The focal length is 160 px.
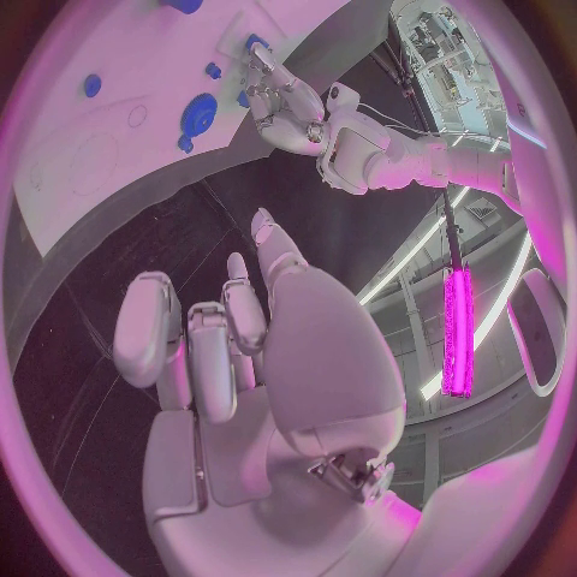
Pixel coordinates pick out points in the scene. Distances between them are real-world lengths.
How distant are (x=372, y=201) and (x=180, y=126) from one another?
3.917 feet

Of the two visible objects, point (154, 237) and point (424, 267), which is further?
point (424, 267)

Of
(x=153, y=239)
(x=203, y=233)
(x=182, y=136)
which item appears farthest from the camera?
(x=203, y=233)

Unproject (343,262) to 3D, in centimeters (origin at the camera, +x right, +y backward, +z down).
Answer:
(47.2, -121.0, -16.2)

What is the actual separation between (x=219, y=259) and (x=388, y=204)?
1.225 meters

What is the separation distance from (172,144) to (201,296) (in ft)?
2.244

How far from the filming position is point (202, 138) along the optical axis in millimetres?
233

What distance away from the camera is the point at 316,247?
1.139 meters

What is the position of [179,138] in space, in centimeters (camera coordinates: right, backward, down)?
(-16.1, -18.1, -18.7)

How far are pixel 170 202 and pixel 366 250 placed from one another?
1.329 m

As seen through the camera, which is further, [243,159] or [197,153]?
[243,159]

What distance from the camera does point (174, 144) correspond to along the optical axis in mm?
184

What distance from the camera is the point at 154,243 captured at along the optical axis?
2.037ft

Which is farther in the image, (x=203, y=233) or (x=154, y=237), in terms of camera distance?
(x=203, y=233)

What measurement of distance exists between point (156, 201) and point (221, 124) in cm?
17.8

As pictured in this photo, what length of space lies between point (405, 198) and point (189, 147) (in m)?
1.415

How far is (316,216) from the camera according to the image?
1030 mm

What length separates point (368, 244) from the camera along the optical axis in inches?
45.17

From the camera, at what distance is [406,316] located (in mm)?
2407

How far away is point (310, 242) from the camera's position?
3.672 feet

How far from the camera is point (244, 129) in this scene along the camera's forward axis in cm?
33.3

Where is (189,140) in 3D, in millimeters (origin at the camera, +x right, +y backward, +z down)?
(-147, -189, -187)

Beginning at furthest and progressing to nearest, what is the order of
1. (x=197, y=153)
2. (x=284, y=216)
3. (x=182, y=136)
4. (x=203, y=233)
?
1. (x=284, y=216)
2. (x=203, y=233)
3. (x=197, y=153)
4. (x=182, y=136)
